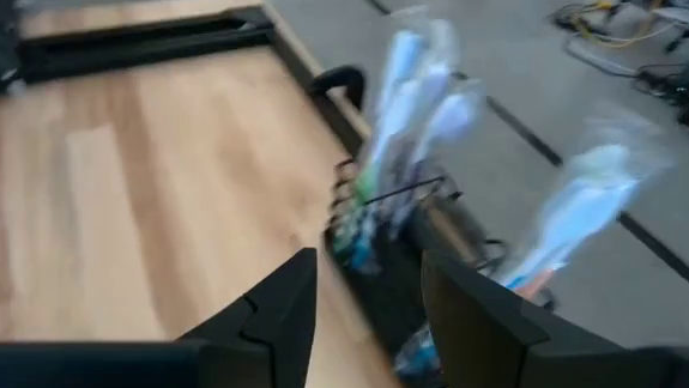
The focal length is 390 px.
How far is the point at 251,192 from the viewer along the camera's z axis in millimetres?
385

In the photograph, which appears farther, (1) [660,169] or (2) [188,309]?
(1) [660,169]

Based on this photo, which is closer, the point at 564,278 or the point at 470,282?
the point at 470,282

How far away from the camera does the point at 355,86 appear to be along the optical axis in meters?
0.495

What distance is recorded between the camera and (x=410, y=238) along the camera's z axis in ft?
1.041

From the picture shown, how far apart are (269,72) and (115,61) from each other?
0.626 feet

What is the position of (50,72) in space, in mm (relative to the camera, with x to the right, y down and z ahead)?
(-350, -145, 451)

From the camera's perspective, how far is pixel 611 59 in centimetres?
250.0

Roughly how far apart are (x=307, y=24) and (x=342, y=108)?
2102 millimetres

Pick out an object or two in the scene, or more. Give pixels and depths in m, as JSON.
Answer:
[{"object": "caddy", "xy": [393, 280], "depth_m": 0.324}]

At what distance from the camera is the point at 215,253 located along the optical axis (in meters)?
0.337

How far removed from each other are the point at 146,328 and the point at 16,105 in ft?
1.070

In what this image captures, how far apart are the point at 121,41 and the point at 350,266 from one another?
43.6 cm

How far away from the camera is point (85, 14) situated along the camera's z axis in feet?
1.812

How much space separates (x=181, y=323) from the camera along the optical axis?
0.965 ft

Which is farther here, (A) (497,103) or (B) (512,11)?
(B) (512,11)

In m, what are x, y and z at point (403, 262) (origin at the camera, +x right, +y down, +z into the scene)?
(0.050, 0.059, 0.335)

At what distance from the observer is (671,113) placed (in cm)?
217.2
